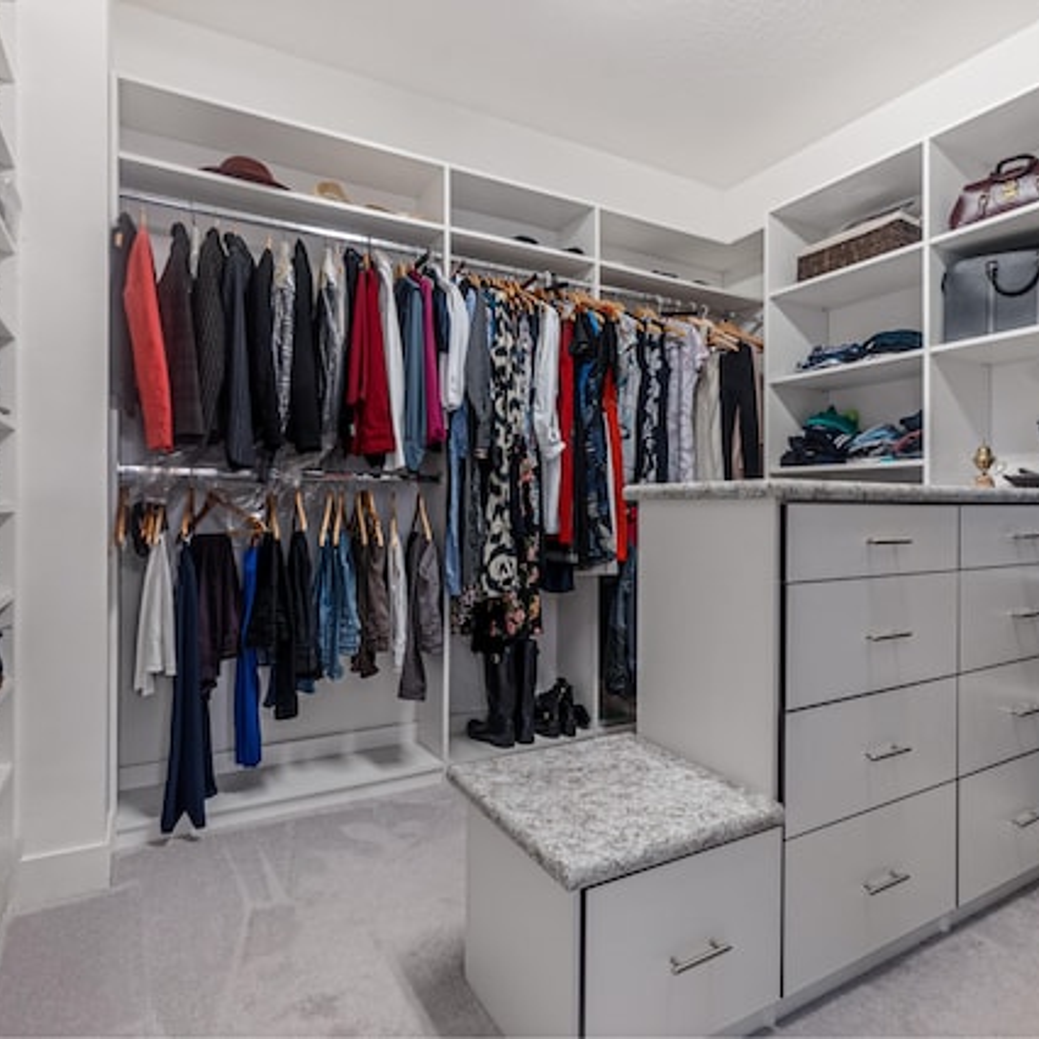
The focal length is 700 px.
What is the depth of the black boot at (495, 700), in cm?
282.4
